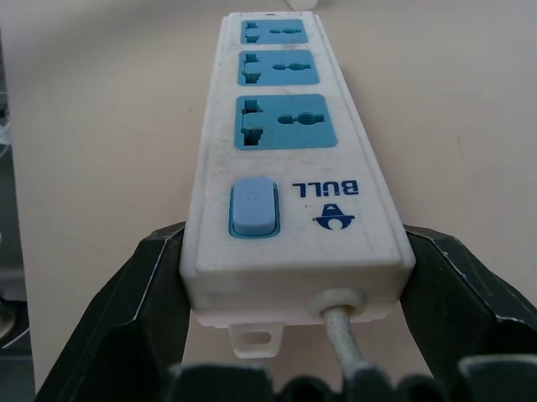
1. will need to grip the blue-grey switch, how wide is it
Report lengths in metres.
about 0.011 m
